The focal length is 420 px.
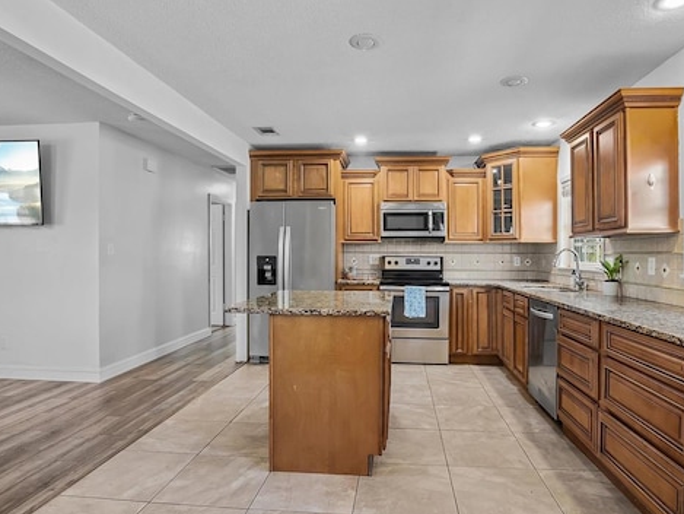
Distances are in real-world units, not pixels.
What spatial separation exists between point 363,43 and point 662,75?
6.66ft

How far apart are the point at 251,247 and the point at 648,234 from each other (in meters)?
3.77

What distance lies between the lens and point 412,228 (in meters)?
4.98

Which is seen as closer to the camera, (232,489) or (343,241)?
(232,489)

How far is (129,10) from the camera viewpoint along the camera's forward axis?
7.38 feet

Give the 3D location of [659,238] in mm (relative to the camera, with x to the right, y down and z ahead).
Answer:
(2161, -125, 2734)

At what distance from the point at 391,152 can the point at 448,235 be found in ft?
4.16

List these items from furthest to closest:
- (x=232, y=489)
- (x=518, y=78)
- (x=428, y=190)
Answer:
(x=428, y=190), (x=518, y=78), (x=232, y=489)

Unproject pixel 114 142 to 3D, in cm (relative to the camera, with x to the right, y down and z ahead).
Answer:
(-224, -114, 426)

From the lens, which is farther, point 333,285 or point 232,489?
point 333,285

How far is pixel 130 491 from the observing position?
225 centimetres

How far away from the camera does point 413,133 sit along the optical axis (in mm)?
4408

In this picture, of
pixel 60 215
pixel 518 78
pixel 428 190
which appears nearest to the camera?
pixel 518 78

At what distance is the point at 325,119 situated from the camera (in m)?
3.95

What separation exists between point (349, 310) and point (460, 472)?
1126 mm

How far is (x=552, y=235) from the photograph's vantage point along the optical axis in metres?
4.55

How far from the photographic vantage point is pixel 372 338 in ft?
7.79

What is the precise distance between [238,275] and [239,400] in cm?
174

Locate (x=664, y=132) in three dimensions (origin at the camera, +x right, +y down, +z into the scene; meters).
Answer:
(2.05, -0.79, 2.55)

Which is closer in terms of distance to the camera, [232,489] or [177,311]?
[232,489]

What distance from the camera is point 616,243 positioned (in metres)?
3.28

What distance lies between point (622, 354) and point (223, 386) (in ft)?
10.6

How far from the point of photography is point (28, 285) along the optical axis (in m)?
4.24
